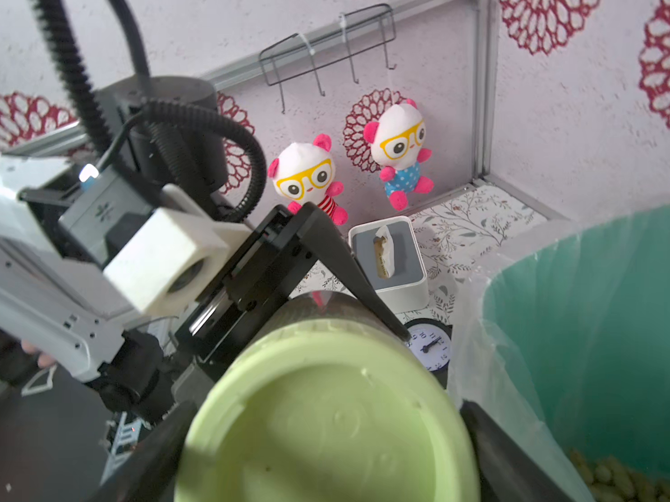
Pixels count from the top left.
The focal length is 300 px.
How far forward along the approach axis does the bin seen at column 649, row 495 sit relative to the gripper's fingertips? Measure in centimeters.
7.6
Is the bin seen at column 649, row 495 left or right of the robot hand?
right
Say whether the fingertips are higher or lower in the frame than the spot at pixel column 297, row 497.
higher
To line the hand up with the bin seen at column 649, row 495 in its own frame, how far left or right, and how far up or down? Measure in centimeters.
25.9 right; 18.8 down
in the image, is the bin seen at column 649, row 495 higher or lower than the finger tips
lower
